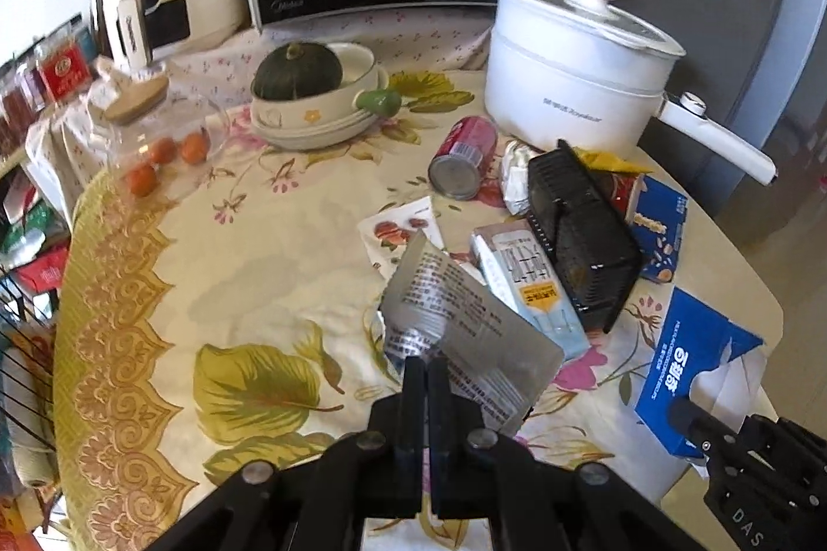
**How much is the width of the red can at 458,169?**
Roughly 0.048 meters.

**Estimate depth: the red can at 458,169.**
That's 0.311 meters.

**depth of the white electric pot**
Its depth is about 0.285 meters.

